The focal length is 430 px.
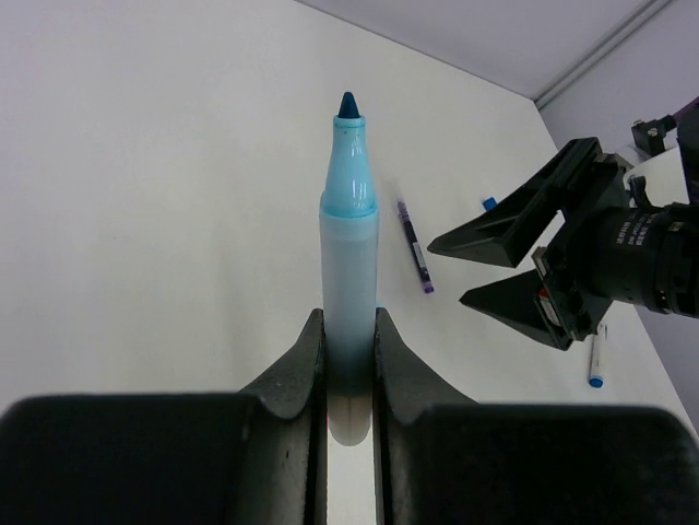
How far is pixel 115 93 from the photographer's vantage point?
36.5 centimetres

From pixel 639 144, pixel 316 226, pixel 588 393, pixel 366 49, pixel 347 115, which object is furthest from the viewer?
pixel 366 49

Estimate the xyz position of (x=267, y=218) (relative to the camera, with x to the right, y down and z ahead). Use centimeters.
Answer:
(-8.1, -4.3, 39.3)

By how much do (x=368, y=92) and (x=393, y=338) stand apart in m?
0.525

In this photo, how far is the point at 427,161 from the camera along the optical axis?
1.890 ft

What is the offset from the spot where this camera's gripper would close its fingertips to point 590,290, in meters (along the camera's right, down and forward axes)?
(0.144, -0.003, 0.109)

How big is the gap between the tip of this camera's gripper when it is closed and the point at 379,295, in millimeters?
277

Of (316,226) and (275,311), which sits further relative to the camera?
(316,226)

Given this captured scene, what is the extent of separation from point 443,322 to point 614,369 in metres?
0.320

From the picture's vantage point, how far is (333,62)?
1.844ft

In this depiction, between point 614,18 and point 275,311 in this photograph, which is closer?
point 275,311

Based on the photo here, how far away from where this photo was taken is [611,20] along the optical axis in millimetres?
785

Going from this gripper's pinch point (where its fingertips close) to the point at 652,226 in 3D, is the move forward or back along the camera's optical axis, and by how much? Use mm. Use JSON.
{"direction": "forward", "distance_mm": 77}

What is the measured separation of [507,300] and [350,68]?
0.407 meters

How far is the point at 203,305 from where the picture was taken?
1.071 ft

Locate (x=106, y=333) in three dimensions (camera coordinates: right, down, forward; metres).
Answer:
(-0.166, 0.045, 0.282)

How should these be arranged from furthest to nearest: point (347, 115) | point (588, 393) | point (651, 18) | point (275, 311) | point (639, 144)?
point (651, 18), point (588, 393), point (275, 311), point (639, 144), point (347, 115)

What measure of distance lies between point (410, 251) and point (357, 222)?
0.384 metres

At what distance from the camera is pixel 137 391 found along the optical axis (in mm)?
278

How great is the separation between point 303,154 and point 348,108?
37.1 cm

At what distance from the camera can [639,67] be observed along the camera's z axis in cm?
78.5

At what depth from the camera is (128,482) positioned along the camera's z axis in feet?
0.100

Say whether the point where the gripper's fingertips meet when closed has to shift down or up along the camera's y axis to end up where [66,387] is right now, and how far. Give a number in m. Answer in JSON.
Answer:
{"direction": "down", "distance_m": 0.056}

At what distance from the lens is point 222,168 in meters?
0.390

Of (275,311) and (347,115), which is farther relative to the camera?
(275,311)

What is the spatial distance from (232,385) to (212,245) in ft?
0.377

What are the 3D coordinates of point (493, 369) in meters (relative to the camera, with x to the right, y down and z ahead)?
(0.150, 0.114, 0.467)
